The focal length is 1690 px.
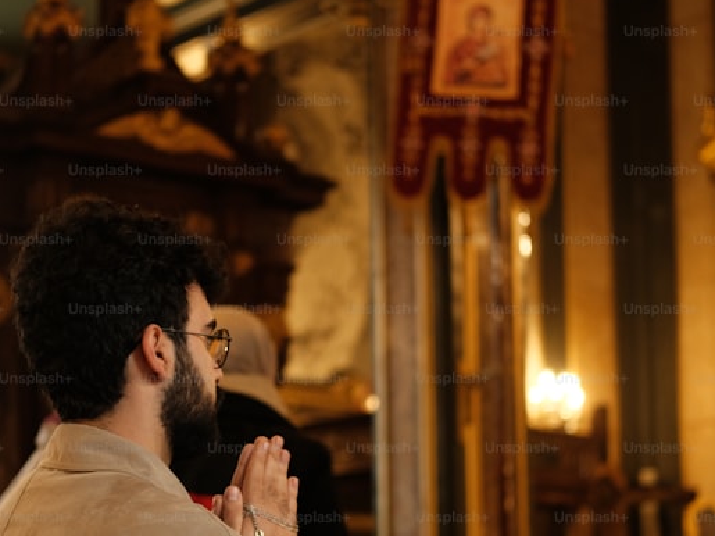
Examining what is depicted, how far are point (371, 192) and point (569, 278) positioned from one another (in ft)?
14.3

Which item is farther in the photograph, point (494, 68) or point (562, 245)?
point (562, 245)

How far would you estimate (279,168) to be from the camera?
11.7 metres

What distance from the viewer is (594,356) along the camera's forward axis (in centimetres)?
1477

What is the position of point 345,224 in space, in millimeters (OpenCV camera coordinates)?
(-102, -354, 13744)

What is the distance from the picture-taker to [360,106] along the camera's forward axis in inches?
573

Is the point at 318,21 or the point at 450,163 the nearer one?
the point at 450,163

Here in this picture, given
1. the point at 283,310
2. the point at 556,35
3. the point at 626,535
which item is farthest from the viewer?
the point at 626,535

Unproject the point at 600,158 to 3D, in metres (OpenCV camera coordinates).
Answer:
(2.19, -0.98, 15.35)

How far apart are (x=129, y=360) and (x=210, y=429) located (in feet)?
0.61

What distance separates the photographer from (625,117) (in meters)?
15.6

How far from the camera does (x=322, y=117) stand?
14651mm

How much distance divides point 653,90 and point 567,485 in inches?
157

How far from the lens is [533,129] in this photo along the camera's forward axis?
29.5 feet

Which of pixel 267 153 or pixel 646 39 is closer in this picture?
pixel 267 153

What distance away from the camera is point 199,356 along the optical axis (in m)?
2.83

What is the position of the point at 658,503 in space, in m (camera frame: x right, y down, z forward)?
(2.53, 1.97, 14.21)

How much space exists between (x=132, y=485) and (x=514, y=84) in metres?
6.58

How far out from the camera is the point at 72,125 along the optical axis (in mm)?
10890

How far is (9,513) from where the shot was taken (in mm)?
2704

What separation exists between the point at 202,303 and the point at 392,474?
7619 mm

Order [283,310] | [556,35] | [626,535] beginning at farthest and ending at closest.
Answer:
[626,535] → [283,310] → [556,35]

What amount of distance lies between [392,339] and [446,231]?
0.77 meters
